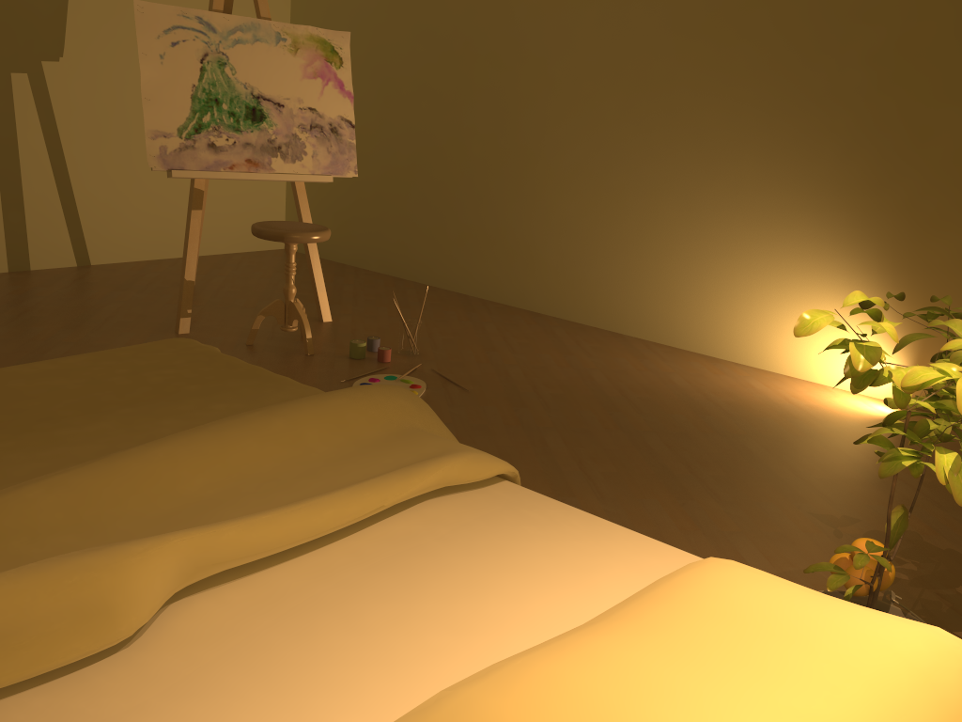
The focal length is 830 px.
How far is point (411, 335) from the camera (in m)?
3.840
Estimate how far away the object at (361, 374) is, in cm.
354.6
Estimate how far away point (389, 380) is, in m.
3.393
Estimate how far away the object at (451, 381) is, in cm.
357.9
